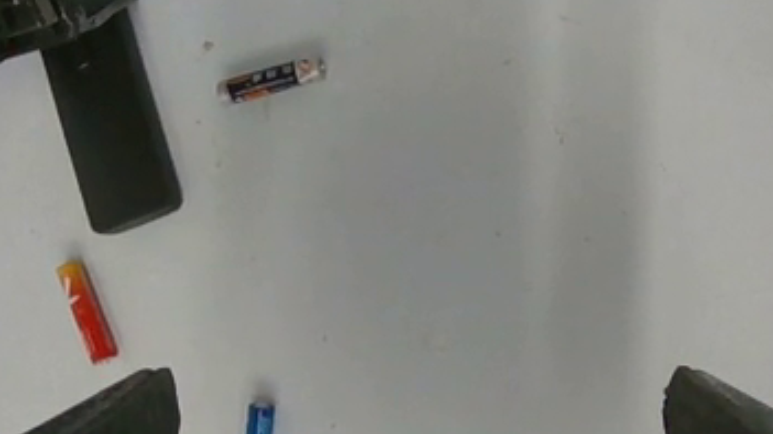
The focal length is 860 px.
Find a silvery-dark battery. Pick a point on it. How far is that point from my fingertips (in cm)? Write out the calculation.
Where the fingertips would meet: pixel (419, 389), depth ≈ 14.9 cm
Silvery-dark battery: pixel (274, 80), depth ≈ 32.4 cm
Forward = object depth − fingertip depth = 32.4 − 14.9 = 17.5 cm
Right of the fingertips ≈ -5.6 cm
Down from the fingertips ≈ -9.6 cm
Distance = √(forward² + right² + down²) = √(17.5² + (-5.6)² + (-9.6)²) = 20.7 cm
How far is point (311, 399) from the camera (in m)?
0.332
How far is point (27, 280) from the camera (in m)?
0.365
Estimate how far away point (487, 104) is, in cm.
31.1
